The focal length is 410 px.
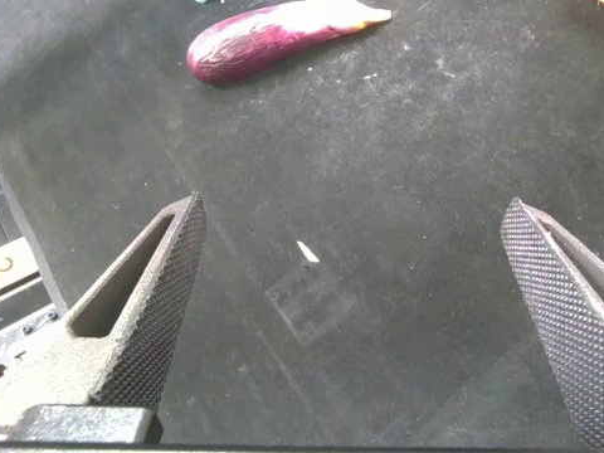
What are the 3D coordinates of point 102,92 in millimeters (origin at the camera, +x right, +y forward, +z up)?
(-202, 426, 136)

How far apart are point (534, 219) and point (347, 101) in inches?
9.17

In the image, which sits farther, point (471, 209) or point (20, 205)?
point (20, 205)

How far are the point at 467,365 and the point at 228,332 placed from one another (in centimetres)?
16.4

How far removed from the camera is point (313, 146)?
0.321 meters

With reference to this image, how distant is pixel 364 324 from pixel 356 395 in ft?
0.146

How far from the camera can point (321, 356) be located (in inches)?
10.60

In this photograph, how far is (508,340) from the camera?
0.233 m

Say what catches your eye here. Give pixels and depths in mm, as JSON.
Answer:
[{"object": "eggplant", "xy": [282, 35], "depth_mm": 331}]

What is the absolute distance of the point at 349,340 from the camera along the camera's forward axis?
266mm

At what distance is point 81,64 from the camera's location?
45.0cm

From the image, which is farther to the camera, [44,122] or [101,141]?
[44,122]

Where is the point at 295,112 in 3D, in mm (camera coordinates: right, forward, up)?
(-5, 337, 93)

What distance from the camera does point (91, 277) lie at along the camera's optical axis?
1.178 feet

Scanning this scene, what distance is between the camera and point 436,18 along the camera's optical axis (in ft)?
1.044

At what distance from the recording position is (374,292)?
0.270m

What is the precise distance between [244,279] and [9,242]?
300 mm

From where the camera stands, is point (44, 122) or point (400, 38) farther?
point (44, 122)
